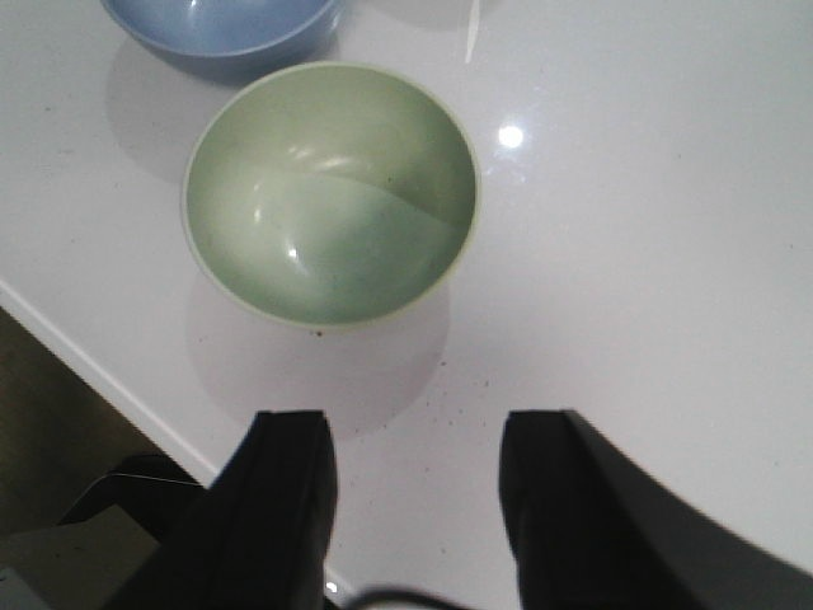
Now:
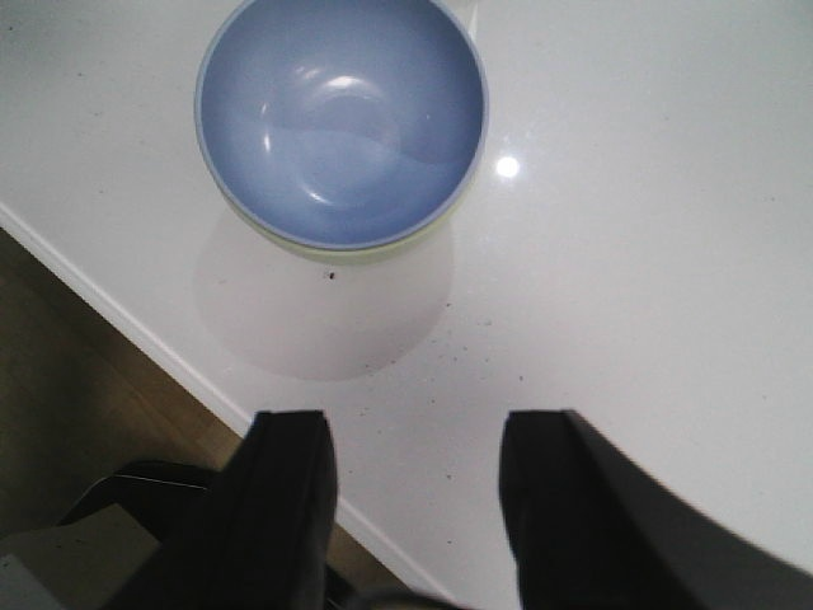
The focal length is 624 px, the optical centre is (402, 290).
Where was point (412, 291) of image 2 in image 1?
[404, 349]
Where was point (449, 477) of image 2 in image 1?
[443, 549]
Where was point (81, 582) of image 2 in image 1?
[82, 593]
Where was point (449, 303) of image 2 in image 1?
[443, 362]
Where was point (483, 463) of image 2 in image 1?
[478, 534]
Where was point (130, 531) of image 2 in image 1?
[129, 534]
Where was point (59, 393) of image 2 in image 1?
[55, 389]
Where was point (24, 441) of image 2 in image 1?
[23, 438]
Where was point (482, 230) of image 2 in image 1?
[477, 282]
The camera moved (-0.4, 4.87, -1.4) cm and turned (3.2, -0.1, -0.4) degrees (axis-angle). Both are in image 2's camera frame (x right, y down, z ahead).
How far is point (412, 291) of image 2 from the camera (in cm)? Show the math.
In image 1: (404, 349)
Lens distortion: small
Corrected for the turn = (404, 349) rotated by (-3.2, 0.1, 0.4) degrees = (405, 384)
Parallax in y = 384 − 291 = 93 px
Pixels from centre = 384 − 290 = 94 px
Depth = (focal length × move down − pixels from centre × move ahead) ÷ parallax = (624 × 4.87 − 94 × (-1.4)) ÷ 93 = (3038.88 − (-131.6)) ÷ 93 = 3170.48 ÷ 93 = 34.1 cm
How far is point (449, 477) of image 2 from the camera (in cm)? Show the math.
In image 1: (443, 549)
Lens distortion: small
Corrected for the turn = (443, 549) rotated by (-3.2, 0.1, 0.4) degrees = (443, 591)
Parallax in y = 591 − 477 = 114 px
Pixels from centre = 591 − 290 = 301 px
Depth = (focal length × move down − pixels from centre × move ahead) ÷ parallax = (624 × 4.87 − 301 × (-1.4)) ÷ 114 = (3038.88 − (-421.4)) ÷ 114 = 3460.28 ÷ 114 = 30.4 cm
